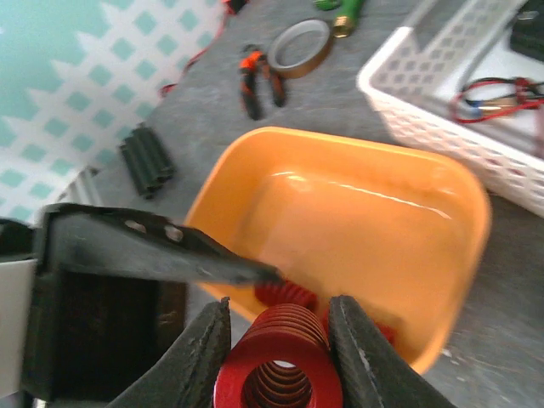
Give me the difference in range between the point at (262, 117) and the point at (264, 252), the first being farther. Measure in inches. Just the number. 3.5
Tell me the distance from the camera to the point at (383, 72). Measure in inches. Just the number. 10.4
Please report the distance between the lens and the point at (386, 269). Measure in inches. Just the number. 10.8
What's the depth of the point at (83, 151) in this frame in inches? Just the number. 24.2
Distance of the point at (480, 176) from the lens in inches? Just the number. 9.7
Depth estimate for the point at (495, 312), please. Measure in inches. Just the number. 9.0
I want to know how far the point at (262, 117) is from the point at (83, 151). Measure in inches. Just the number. 15.1
